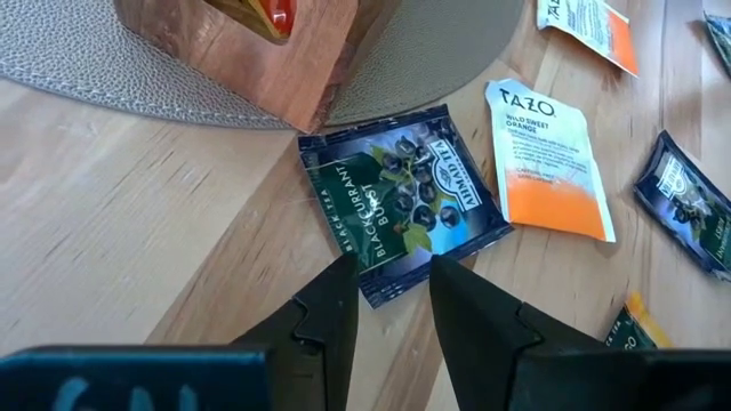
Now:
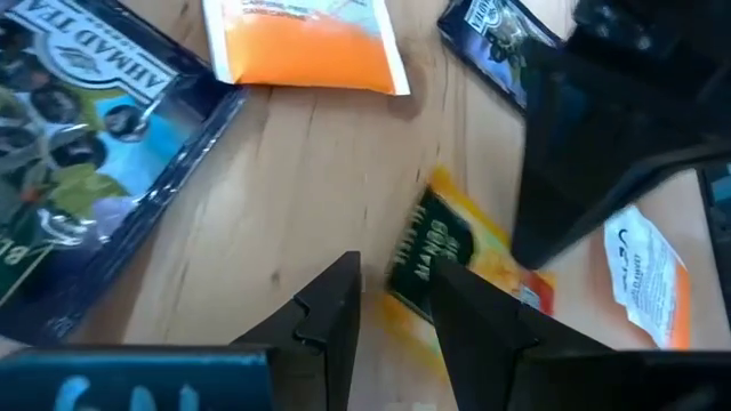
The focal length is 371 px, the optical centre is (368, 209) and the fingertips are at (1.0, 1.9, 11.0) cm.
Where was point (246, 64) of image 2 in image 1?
[516, 208]
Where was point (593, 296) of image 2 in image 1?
out of view
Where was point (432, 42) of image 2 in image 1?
[626, 199]
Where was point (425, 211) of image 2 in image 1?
[620, 325]
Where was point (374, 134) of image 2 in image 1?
[584, 264]
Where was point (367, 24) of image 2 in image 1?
[587, 187]
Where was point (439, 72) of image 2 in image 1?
[631, 224]
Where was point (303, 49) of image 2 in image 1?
[549, 203]
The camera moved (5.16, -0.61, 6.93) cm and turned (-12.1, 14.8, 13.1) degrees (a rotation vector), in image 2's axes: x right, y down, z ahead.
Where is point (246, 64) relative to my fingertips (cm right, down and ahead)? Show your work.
Same point in image 1: (516, 208)
Lens distortion: small
With the camera's turn undone = (516, 208) rotated by (12.1, -14.8, -13.1) degrees = (404, 109)
Shift in x = 404 - 246 = 158 px
Pixels from centre = 404 - 368 = 36 px
Depth = (focal length × move right - pixels from centre × move ahead) / shift = (371 × 5.16 - 36 × 6.93) / 158 = (1914.36 - 249.48) / 158 = 1664.88 / 158 = 10.5 cm
Right of the camera = (x - centre x) × depth / focal length = (246 - 368) × 10.5 / 371 = -3.5 cm
Down from the camera = (y - centre y) × depth / focal length = (64 - 209) × 10.5 / 371 = -4.1 cm
From the fingertips = (right, down, depth) - fingertips = (-3.5, -4.1, 10.5) - (1.0, 1.9, 11.0) = (-4.5, -6.0, -0.5) cm
Would the fingertips close on that exact spot? no
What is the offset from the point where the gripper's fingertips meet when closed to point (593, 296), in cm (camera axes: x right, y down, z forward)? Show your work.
Same point in image 1: out of view, so can't triangulate
Estimated depth ≈ 16.3 cm
Right of the camera = (x - centre x) × depth / focal length = (593 - 368) × 16.3 / 371 = 9.9 cm
Down from the camera = (y - centre y) × depth / focal length = (296 - 209) × 16.3 / 371 = 3.8 cm
From the fingertips = (right, down, depth) - fingertips = (9.9, 3.8, 16.3) - (1.0, 1.9, 11.0) = (8.9, 1.9, 5.3) cm
Would the fingertips close on that exact spot? no
